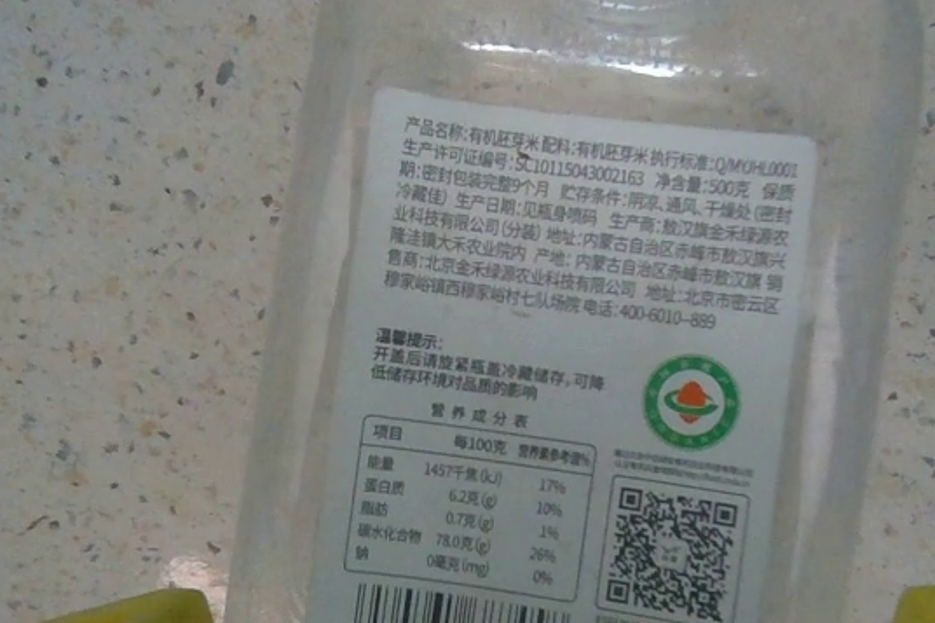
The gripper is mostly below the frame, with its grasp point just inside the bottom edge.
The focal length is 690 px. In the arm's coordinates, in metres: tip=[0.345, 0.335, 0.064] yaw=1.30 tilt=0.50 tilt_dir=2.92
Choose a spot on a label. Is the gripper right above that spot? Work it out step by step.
Label: at (574, 308)
Where the gripper would land: (549, 621)
Error right in the picture ~ 0.004 m
Error up in the picture ~ 0.043 m
Picture right, in the arm's axes = (cos(yaw), sin(yaw)) = (cos(1.30), sin(1.30)) = (0.267, 0.964)
Picture up, in the arm's axes = (-sin(yaw), cos(yaw)) = (-0.964, 0.267)
Move = error right * picture right + error up * picture up = 0.004 * (0.267, 0.964) + 0.043 * (-0.964, 0.267) = (-0.040, 0.015) m
New position = tip + move = (0.345, 0.335) + (-0.040, 0.015) = (0.305, 0.350) m
Distance to move = sqrt((-0.040)**2 + 0.015**2) = 0.043 m
Lined up (within 0.02 m)? 0.043 >= 0.02, so no
